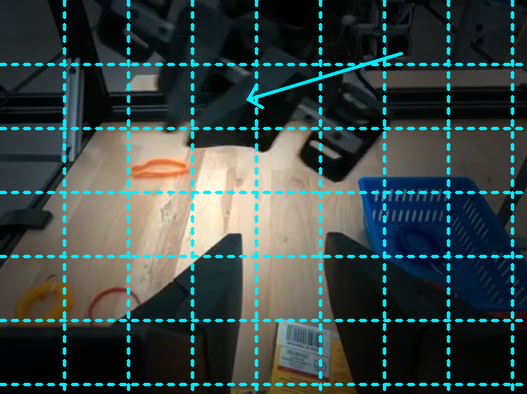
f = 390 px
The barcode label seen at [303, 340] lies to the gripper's right.
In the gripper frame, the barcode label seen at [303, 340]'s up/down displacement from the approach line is 16.7 cm down.
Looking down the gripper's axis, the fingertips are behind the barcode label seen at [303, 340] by 14.4 cm.
